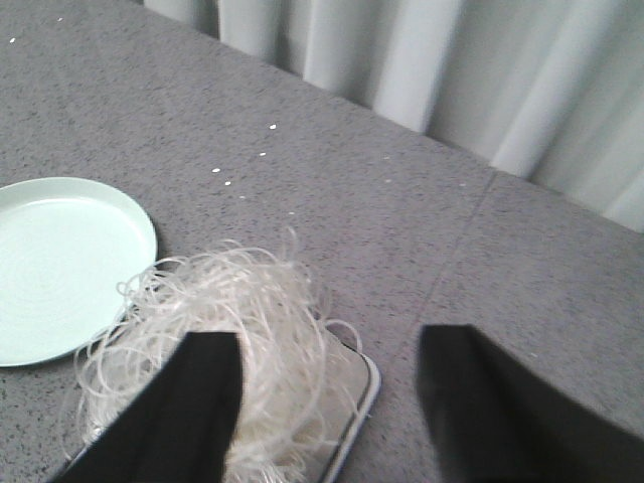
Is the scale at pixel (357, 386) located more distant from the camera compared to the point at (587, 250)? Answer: No.
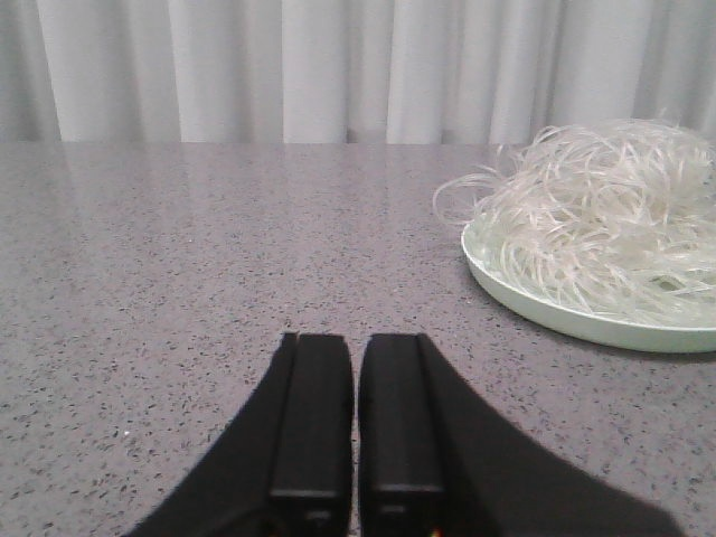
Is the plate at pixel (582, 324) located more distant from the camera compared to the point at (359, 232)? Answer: No.
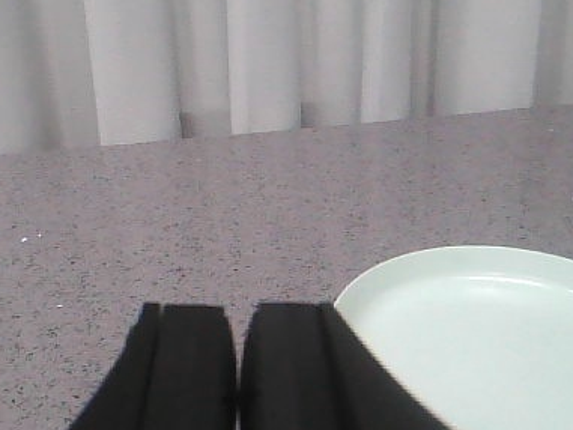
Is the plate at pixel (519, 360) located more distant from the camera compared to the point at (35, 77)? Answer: No.
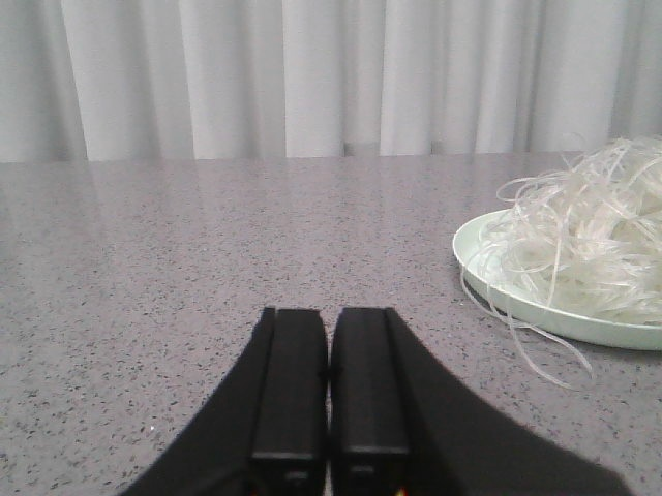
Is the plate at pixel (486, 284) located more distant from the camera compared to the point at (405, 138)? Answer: No.
